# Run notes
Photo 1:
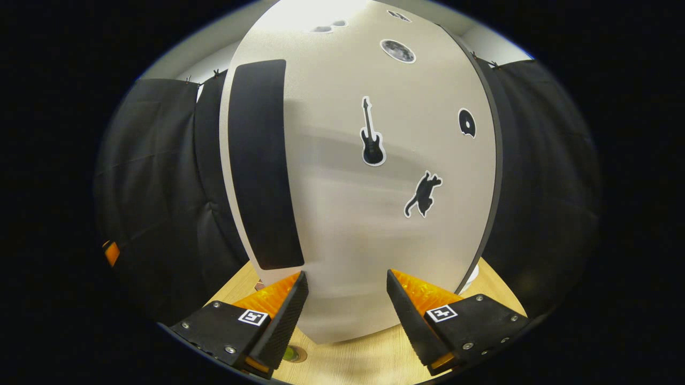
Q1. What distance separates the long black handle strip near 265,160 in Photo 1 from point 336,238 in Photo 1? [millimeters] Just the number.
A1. 83

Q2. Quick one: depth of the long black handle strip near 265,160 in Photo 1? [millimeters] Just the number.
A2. 102

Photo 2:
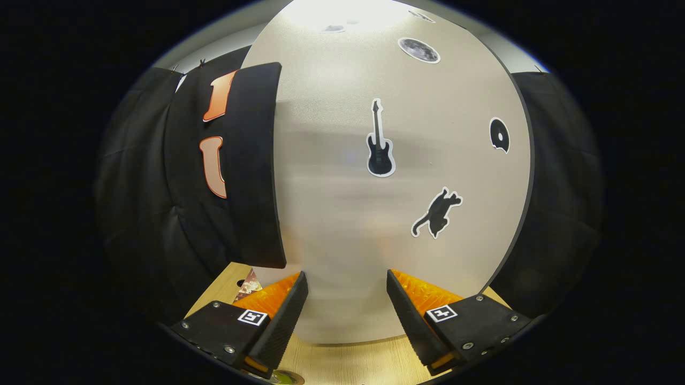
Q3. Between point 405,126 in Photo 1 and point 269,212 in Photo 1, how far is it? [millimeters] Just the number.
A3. 124

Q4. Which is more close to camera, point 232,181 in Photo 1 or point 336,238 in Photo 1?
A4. point 232,181 in Photo 1

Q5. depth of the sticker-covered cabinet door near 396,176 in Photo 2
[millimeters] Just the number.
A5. 127

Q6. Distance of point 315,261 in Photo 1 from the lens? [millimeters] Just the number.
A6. 133

